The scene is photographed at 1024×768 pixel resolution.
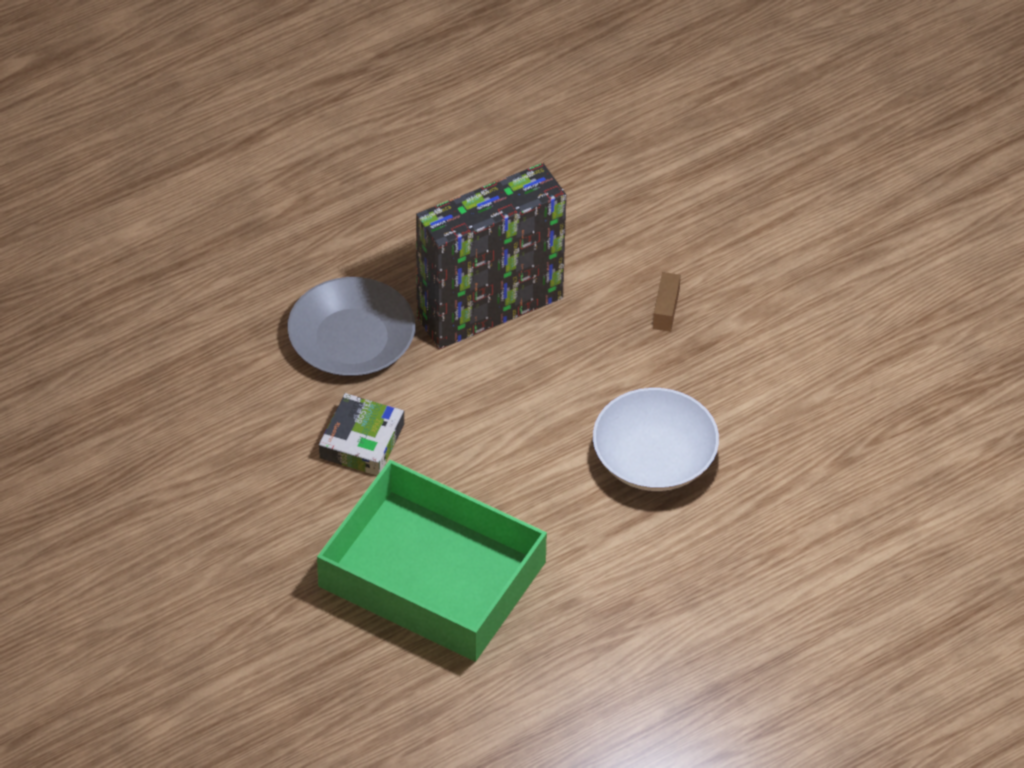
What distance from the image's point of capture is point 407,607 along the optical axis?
186.02 inches

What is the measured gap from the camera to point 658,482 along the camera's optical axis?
16.050 feet

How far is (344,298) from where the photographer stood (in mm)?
5059

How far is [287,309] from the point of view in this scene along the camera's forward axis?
16.601ft

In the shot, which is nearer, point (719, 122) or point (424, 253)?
point (424, 253)

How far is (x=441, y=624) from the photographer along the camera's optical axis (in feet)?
15.460

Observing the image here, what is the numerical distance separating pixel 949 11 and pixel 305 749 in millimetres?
1428

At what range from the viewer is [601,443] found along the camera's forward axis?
4.897m

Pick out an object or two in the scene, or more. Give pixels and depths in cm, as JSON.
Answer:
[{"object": "bin", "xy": [432, 560], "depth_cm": 481.8}, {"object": "block", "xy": [666, 301], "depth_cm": 503.4}]

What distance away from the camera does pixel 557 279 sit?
5040mm

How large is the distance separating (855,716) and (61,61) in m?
1.417

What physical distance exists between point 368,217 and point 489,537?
528mm

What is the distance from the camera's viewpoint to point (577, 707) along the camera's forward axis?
4693 millimetres

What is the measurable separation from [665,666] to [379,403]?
49.8 cm

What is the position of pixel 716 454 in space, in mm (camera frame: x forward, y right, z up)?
(4926, 247, -85)

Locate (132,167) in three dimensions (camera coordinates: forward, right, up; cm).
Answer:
(520.4, -48.5, 27.7)
